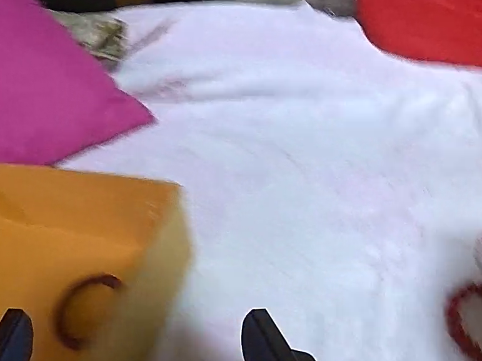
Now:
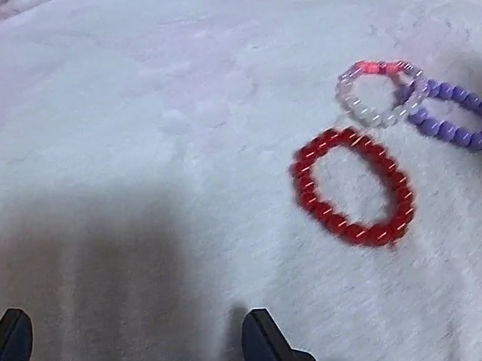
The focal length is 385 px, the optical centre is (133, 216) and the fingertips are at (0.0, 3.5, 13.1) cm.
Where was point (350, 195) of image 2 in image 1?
[481, 331]
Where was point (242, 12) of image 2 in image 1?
[409, 169]
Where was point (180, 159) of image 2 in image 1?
[380, 290]
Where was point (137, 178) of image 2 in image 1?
[353, 300]
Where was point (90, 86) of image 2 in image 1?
[303, 209]
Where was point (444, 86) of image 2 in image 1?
out of view
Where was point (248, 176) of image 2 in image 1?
[422, 309]
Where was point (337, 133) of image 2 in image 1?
[476, 286]
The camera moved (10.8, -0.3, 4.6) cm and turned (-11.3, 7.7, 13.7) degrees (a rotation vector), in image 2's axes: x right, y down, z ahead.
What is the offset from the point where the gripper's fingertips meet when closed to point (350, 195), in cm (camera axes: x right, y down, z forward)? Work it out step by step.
Same point in image 1: (481, 331)
Lens distortion: too large to triangulate
Depth by eye: about 14.5 cm
Right of the camera: about 9.2 cm
Down from the camera: about -0.9 cm
Offset = (right, down, depth) - fingertips = (9.2, -0.9, 14.5) - (0.0, 3.5, 13.1) = (9.2, -4.4, 1.4) cm
Between the fingers? no
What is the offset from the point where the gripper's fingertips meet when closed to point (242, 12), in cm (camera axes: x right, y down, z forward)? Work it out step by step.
Same point in image 1: (409, 169)
Lens distortion: too large to triangulate
Depth by eye: about 24.9 cm
Right of the camera: about 8.1 cm
Down from the camera: about -15.3 cm
Offset = (right, down, depth) - fingertips = (8.1, -15.3, 24.9) - (0.0, 3.5, 13.1) = (8.1, -18.8, 11.8) cm
Between the fingers? no
